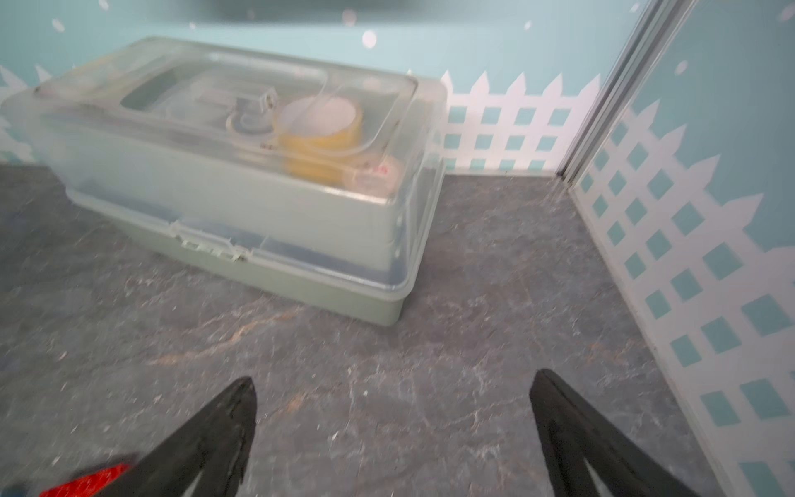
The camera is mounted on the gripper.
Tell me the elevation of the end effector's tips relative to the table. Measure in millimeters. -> 242
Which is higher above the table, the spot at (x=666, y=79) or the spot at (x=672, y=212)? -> spot at (x=666, y=79)
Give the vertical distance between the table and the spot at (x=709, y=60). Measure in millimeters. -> 224
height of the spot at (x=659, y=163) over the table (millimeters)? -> 112
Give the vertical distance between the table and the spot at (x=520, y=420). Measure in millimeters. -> 0
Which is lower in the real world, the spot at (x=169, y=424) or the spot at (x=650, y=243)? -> spot at (x=169, y=424)
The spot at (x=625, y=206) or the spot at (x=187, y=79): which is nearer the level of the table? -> spot at (x=625, y=206)
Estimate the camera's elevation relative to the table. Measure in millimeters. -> 347
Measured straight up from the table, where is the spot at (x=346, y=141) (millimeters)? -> 206
